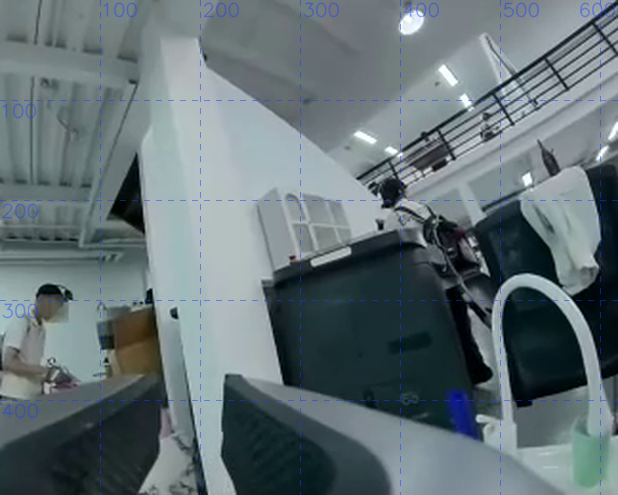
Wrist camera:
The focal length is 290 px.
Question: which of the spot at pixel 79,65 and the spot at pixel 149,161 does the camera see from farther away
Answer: spot at pixel 149,161

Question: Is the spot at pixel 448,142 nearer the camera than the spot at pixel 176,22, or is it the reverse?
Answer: spot at pixel 176,22

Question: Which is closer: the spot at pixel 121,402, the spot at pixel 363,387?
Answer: spot at pixel 121,402

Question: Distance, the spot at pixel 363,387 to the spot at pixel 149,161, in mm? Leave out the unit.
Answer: 1927

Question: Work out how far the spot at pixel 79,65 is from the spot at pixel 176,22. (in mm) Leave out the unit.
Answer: 679

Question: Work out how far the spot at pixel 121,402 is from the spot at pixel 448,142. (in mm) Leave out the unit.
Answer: 6496

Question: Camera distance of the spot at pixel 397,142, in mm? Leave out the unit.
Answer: 6460

